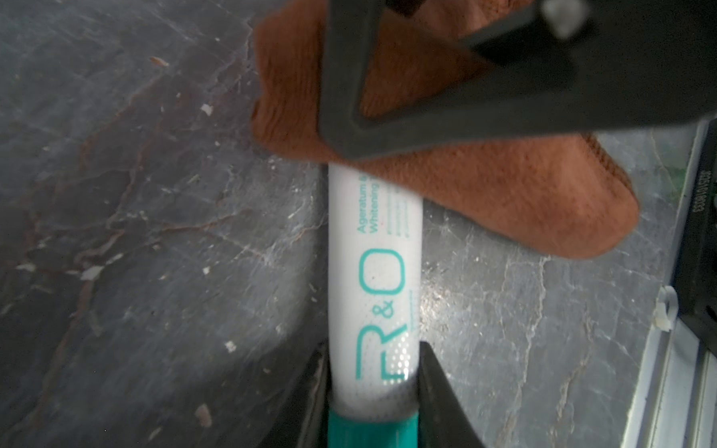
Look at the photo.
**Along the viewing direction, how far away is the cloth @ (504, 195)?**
3.7 inches

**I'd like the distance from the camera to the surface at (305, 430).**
2.6 inches

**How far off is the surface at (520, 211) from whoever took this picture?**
3.9 inches

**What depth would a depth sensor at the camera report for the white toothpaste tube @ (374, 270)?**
3.3 inches

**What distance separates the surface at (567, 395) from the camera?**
5.0 inches

